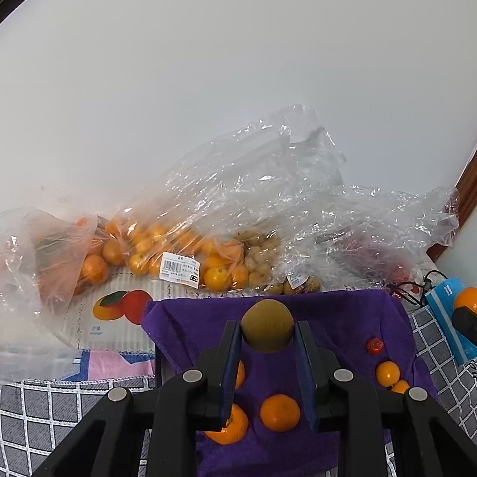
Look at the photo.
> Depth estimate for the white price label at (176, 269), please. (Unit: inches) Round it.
12 inches
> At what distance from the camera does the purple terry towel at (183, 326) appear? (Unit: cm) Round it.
26 centimeters
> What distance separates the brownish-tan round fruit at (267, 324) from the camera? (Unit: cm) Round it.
11 centimeters
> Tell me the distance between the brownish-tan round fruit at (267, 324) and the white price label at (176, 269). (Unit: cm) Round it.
23 centimeters
